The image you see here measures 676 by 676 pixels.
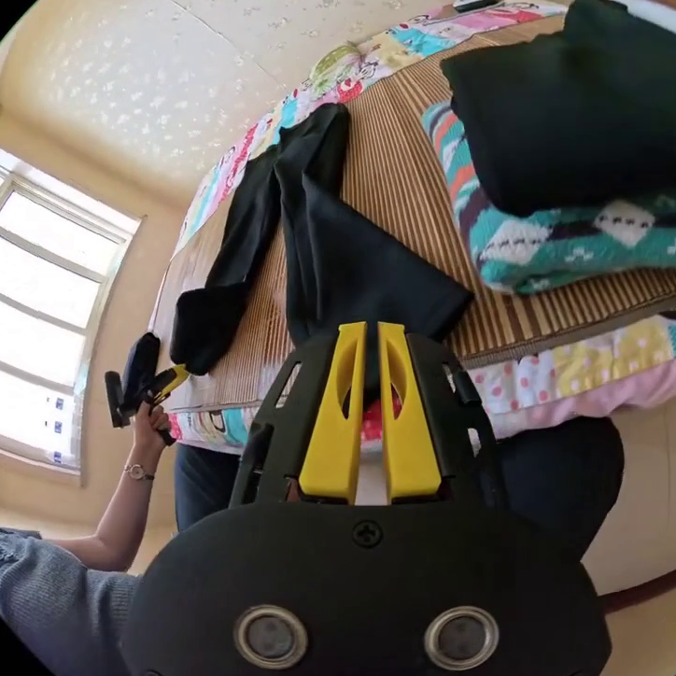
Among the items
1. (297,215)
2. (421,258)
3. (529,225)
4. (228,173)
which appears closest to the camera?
(529,225)

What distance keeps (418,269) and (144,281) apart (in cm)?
205.6

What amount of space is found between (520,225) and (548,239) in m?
0.02

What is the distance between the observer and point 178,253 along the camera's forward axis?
3.944 feet

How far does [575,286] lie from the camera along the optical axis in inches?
6.47

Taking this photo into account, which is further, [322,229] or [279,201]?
[279,201]

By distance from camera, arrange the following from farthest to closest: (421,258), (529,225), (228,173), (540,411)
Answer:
(228,173), (421,258), (540,411), (529,225)

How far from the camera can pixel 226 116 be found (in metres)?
1.19

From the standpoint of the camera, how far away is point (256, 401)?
0.39 m

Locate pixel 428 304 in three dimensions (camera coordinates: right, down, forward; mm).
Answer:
(85, -32, 235)

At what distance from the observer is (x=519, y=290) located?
180mm

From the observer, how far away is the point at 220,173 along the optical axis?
1.26m

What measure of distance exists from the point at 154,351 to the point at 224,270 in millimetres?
617

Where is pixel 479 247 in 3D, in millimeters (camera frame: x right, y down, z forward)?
(99, -64, 159)

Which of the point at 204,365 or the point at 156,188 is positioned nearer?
the point at 204,365

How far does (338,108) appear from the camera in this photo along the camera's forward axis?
52.6cm

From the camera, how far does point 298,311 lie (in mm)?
360

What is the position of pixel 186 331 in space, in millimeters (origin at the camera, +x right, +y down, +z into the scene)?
(-301, -11, 471)

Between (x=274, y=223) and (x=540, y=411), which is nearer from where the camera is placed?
(x=540, y=411)

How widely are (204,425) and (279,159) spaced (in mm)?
650

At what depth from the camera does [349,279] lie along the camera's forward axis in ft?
1.03

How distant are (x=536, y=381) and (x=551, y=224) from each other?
128 millimetres

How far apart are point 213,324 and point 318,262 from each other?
0.892 ft
